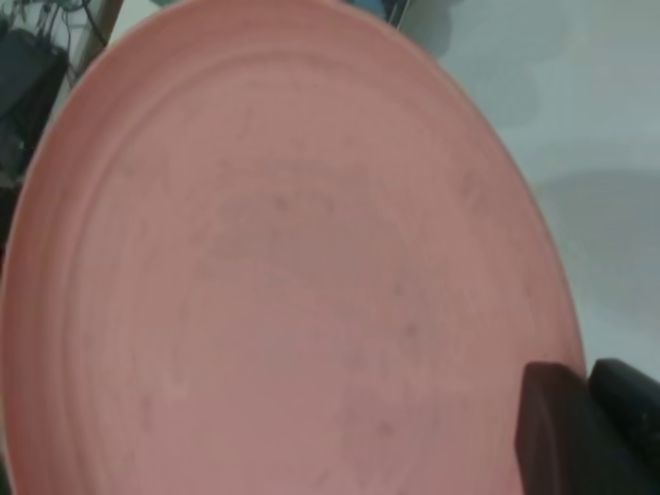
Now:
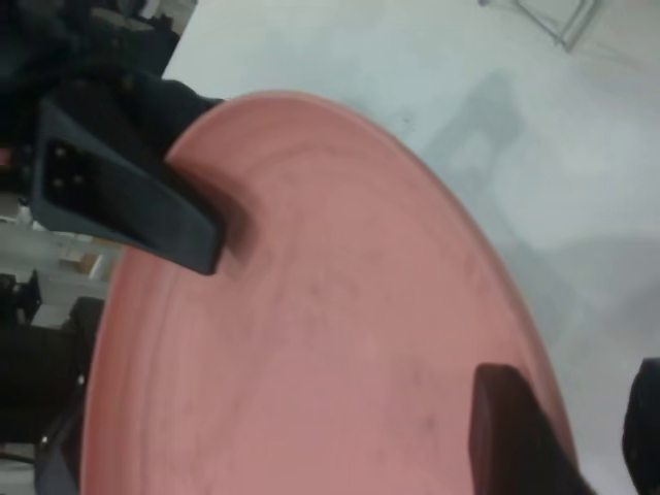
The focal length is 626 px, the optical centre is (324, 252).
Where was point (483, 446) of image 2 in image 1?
on the gripper
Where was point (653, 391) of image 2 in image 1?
on the gripper
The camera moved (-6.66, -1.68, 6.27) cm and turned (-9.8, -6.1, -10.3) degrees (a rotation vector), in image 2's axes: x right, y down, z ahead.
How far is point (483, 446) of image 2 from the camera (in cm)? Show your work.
Match in image 1: it moves with the camera, so can't triangulate
Estimated depth ~ 11.5 cm
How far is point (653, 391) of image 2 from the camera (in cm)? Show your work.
Match in image 1: it moves with the camera, so can't triangulate
Estimated depth ~ 11.9 cm
